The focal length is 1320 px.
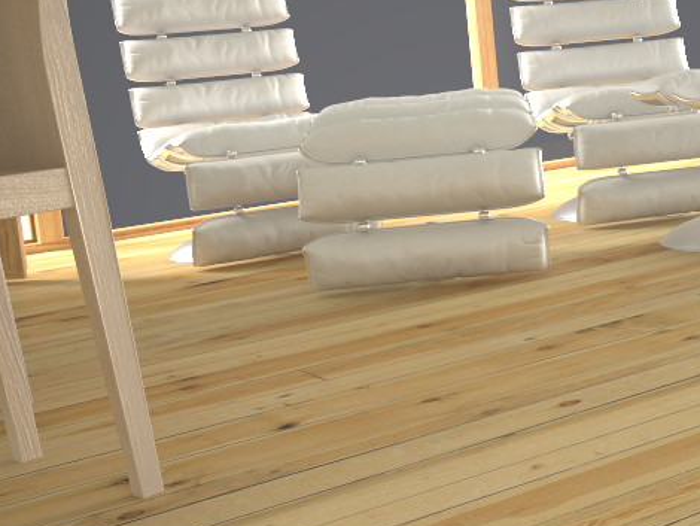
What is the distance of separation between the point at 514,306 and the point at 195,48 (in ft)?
6.25

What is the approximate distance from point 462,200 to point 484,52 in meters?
2.54

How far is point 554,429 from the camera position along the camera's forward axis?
1.83m

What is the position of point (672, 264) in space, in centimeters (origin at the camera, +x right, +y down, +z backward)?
(75, 0, -302)

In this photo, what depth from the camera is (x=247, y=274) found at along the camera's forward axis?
11.7 feet

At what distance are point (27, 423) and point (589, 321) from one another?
1068mm

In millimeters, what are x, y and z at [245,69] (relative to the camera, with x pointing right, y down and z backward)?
(-340, -634, -4359)

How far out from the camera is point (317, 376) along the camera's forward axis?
7.62 feet

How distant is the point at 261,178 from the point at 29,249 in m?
1.22

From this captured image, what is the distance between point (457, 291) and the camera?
2987mm

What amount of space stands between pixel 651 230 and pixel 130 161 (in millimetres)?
1975

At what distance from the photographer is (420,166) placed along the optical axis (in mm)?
3018

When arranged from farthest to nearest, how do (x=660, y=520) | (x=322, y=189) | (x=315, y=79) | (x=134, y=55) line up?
(x=315, y=79), (x=134, y=55), (x=322, y=189), (x=660, y=520)

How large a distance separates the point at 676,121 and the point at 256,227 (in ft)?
4.00

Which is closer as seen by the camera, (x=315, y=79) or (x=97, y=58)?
(x=97, y=58)

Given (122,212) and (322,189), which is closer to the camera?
(322,189)

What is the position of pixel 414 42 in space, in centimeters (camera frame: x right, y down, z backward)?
(26, -88, -527)

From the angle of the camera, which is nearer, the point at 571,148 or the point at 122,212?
the point at 122,212

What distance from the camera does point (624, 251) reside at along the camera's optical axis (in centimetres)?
329

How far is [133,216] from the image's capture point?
187 inches

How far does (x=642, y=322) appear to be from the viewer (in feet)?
8.03

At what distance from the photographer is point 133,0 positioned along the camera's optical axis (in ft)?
14.0

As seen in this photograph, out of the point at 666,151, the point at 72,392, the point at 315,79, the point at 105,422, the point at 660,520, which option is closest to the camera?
the point at 660,520
